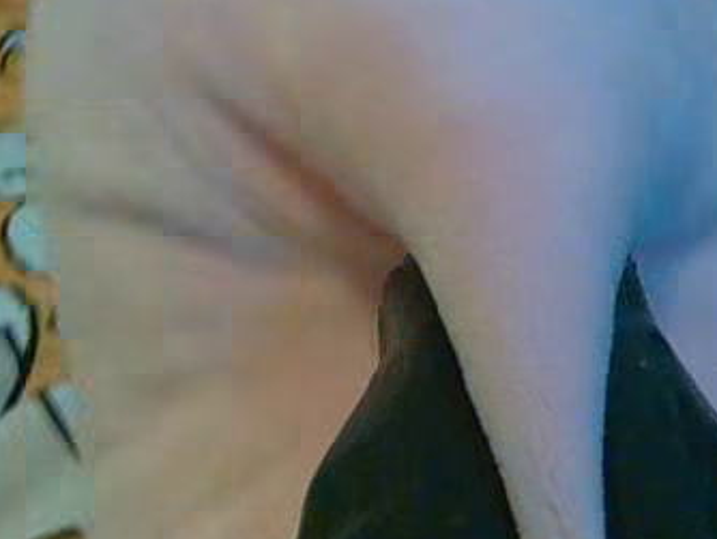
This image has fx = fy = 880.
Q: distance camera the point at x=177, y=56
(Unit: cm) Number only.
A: 12.2
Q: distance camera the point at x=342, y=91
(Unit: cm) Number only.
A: 9.3
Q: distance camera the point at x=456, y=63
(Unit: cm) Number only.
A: 8.0
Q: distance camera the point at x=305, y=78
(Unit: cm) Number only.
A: 10.0
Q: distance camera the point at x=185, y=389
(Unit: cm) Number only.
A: 12.8
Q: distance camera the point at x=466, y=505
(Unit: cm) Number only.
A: 6.0
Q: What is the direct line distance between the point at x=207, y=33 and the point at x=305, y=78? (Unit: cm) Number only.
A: 2.4
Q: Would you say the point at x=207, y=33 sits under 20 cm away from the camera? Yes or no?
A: yes
